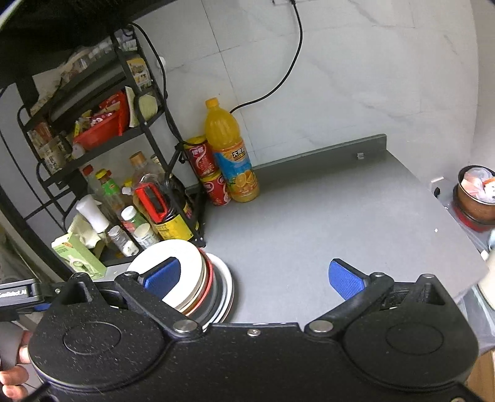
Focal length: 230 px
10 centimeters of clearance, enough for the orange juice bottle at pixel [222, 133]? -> Yes
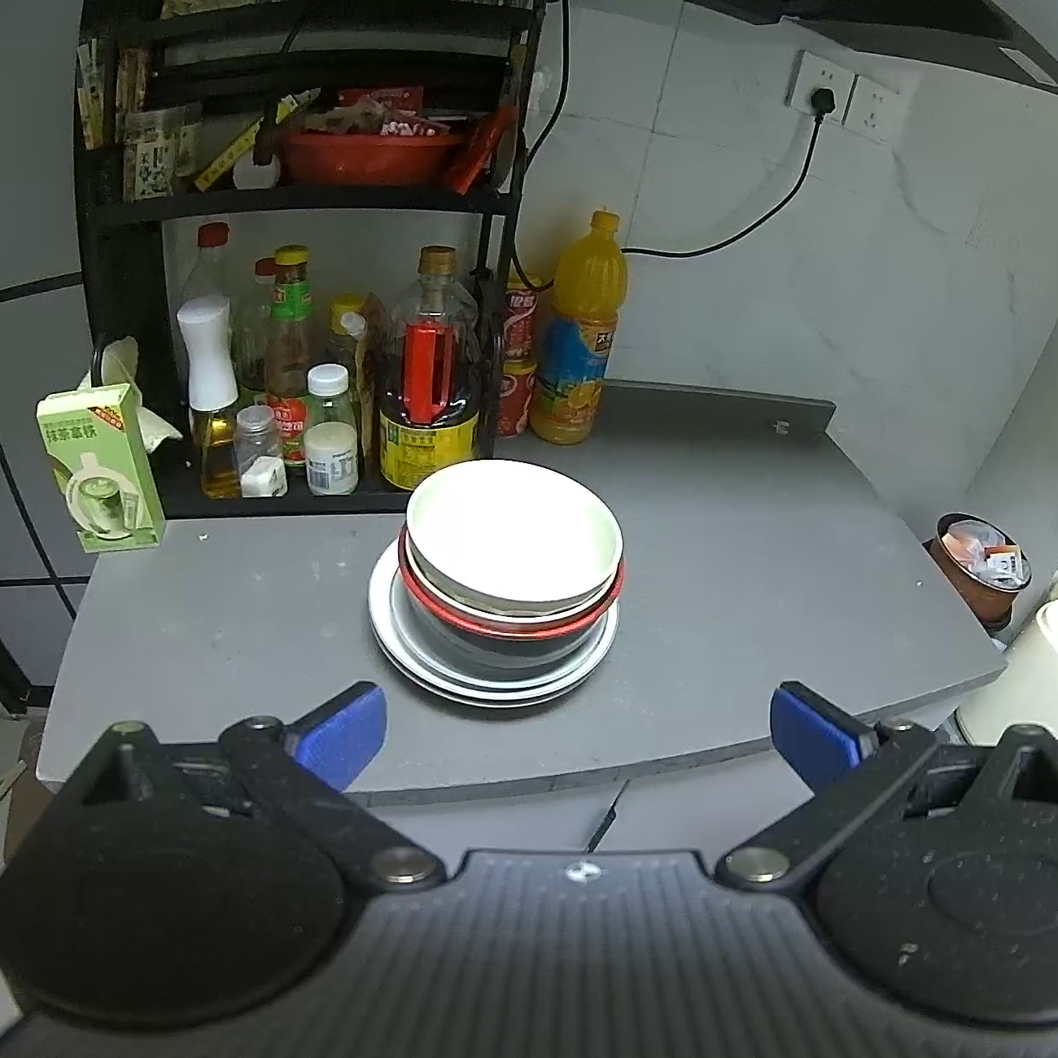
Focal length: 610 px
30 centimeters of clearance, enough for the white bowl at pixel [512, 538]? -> Yes
